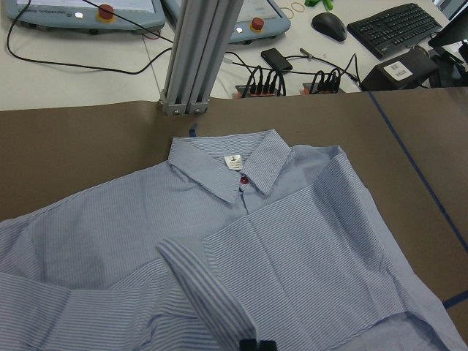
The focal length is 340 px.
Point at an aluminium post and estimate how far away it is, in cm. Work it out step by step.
Pixel: (194, 58)
Opposite edges: (173, 46), (221, 62)
Size in the image = sqrt((221 - 173)^2 + (62 - 46)^2) = 51 px
Actual size ≈ 6.4 cm
Distance = focal length * actual size / size in the image = 340 * 6.4 / 51 = 42.7 cm
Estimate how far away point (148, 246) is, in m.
0.396
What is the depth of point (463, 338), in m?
0.464
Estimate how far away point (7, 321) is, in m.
0.319
